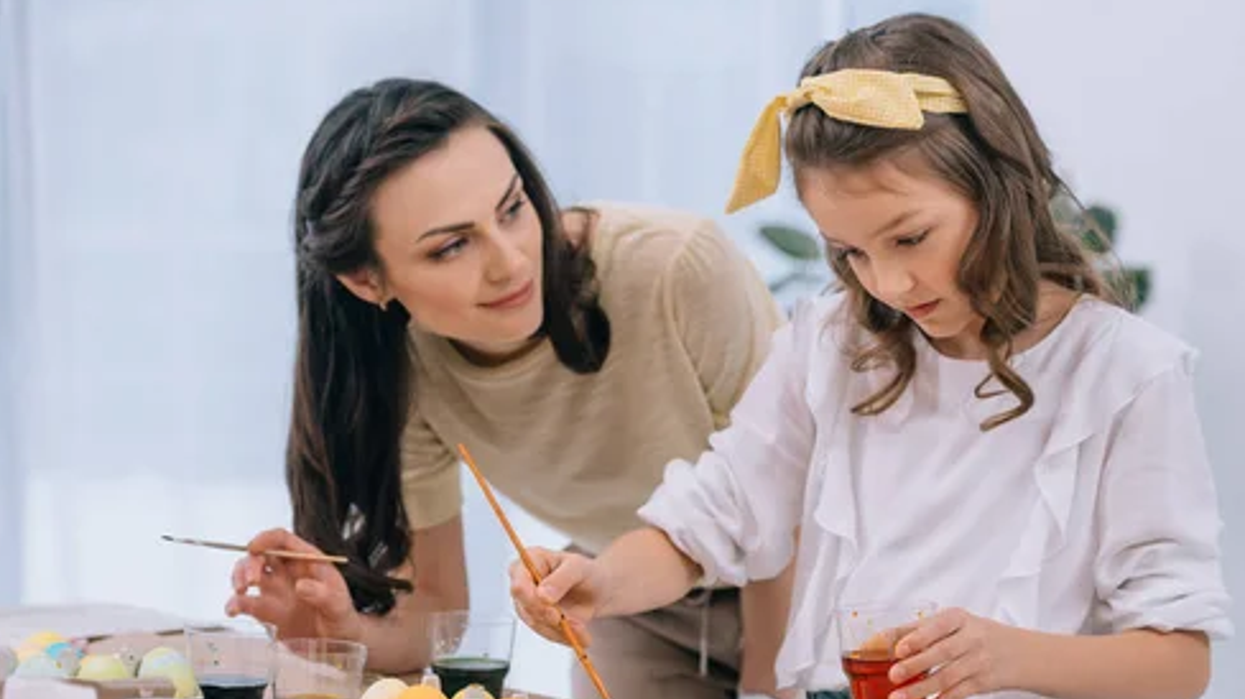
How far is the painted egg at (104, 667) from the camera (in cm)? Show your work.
Endpoints: (76, 670), (133, 669)
Actual size: about 5.7 cm
Apparent size = sqrt((133 - 76)^2 + (670 - 669)^2) = 57 px
Focal length: about 1860 px
Distance = focal length * actual size / apparent size = 1860 * 5.7 / 57 = 186.0 cm
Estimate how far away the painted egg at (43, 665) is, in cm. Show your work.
Endpoints: (13, 671), (68, 673)
Actual size: about 5.3 cm
Apparent size = sqrt((68 - 13)^2 + (673 - 671)^2) = 55 px
Distance = focal length * actual size / apparent size = 1860 * 5.3 / 55 = 179.2 cm
